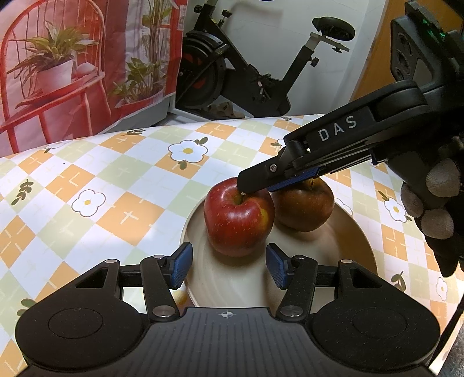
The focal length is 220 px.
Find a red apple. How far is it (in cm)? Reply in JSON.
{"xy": [239, 221], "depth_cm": 13.9}
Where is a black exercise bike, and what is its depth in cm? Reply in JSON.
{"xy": [205, 79], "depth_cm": 116.2}
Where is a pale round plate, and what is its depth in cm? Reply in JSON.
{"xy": [218, 280], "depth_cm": 16.4}
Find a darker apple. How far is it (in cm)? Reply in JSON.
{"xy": [303, 206], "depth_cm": 18.7}
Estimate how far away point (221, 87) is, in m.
1.178
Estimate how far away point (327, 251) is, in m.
0.206
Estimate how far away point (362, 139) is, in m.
0.083
